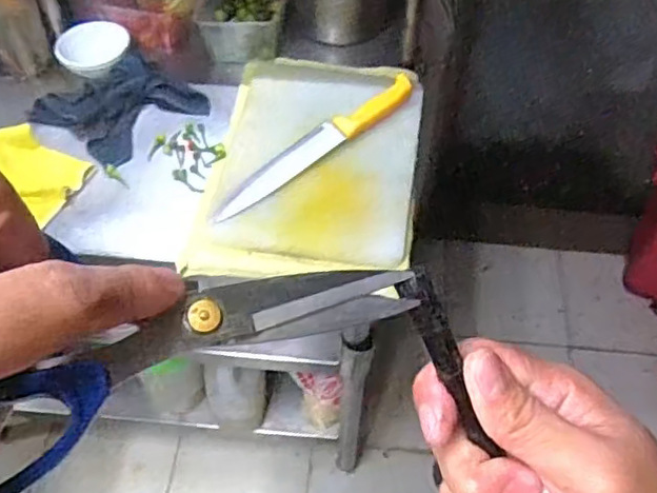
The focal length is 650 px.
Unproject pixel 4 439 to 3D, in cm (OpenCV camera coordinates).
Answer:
(-69.8, 41.6, 139.3)

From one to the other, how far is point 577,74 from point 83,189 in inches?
52.03

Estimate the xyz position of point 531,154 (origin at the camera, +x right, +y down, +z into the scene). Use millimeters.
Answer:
(573, -261, 1853)

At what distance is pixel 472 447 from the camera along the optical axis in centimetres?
24.4

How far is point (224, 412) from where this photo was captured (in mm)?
1442

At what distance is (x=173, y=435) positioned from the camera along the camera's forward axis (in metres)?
1.457

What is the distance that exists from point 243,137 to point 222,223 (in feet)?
0.444

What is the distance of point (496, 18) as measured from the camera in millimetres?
1675

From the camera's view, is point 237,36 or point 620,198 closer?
point 237,36

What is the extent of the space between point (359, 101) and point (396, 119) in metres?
0.056

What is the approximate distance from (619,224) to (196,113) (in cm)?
135.1

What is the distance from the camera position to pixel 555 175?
1.839 meters

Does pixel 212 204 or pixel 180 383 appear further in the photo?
pixel 180 383

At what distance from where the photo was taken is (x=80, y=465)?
144.1cm

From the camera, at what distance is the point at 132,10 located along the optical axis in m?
0.938

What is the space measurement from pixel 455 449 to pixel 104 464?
4.510 feet

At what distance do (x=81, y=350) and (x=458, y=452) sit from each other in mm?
141

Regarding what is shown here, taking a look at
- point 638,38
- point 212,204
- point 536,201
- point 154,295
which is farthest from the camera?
point 536,201

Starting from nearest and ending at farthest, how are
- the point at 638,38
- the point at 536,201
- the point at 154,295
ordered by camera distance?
the point at 154,295 → the point at 638,38 → the point at 536,201

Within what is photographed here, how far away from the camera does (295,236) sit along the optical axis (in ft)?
2.439

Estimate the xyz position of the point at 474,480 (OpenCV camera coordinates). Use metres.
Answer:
(0.053, 0.085, 0.237)

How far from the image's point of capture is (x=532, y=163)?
1864 millimetres

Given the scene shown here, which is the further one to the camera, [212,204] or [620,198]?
[620,198]
